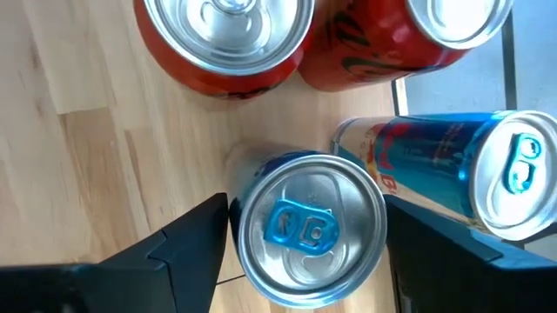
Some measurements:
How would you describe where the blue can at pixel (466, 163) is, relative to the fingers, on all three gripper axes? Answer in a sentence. Go 6.0 cm to the right, 1.5 cm up and 0.5 cm forward.
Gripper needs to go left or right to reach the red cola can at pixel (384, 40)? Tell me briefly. Confirmed: right.
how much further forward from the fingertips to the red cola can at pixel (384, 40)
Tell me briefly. About 3.3 cm.
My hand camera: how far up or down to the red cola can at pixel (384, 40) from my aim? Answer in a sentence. Moving 6.0 cm up aligns it.
